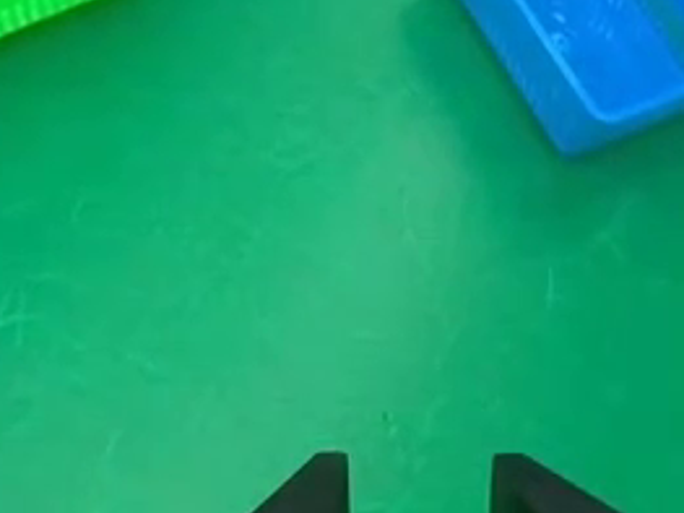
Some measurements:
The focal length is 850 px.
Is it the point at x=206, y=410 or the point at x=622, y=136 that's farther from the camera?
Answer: the point at x=622, y=136
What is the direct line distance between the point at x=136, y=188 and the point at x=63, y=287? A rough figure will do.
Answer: 57 mm
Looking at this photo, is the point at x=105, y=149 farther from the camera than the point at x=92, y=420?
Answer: yes
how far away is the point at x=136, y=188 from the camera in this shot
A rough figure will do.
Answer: 386 mm
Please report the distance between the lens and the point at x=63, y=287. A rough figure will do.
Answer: 359 mm
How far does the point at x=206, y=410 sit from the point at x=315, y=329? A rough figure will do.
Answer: 59 mm
